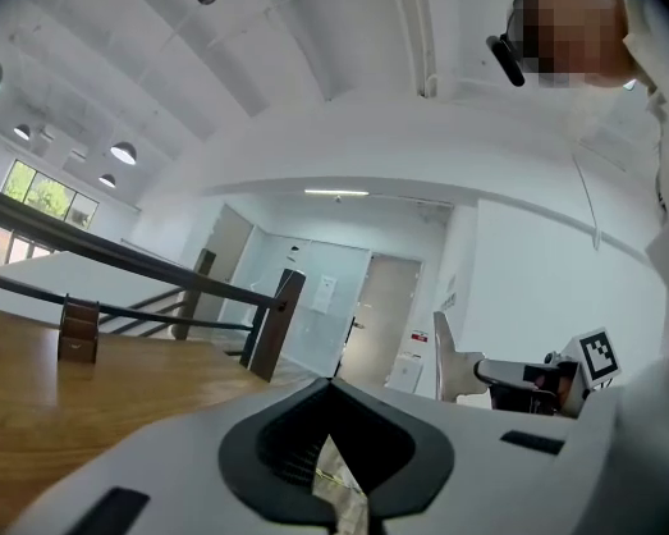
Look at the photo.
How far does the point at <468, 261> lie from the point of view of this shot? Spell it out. one hundred twenty-seven centimetres
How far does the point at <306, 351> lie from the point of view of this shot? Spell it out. three hundred forty-two centimetres
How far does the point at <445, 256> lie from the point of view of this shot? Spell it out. two hundred sixty-five centimetres
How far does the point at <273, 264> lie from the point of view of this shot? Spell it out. four hundred twenty-nine centimetres
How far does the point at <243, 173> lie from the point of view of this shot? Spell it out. two hundred twenty-two centimetres
